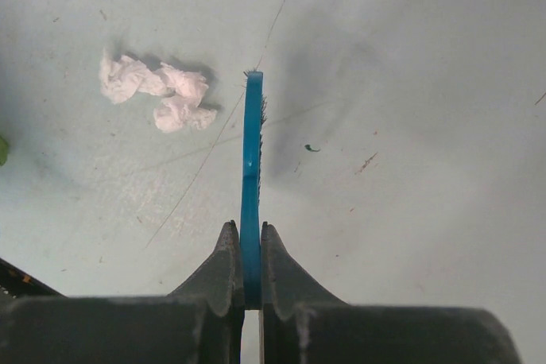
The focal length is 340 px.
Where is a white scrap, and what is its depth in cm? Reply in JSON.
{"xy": [125, 75], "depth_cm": 26.7}
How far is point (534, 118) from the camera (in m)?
0.26
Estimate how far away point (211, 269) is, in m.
0.09
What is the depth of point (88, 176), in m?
0.29
